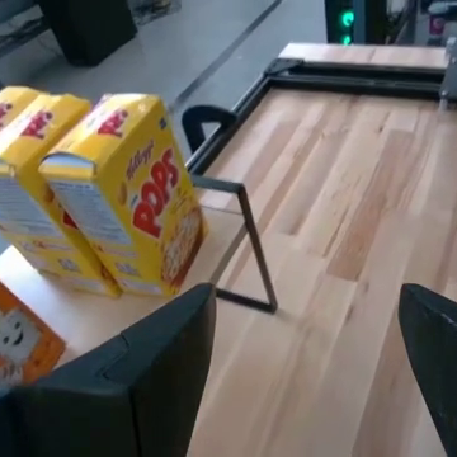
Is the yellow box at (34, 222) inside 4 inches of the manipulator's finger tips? Nope
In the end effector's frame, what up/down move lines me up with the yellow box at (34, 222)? Down by 1.0 inches
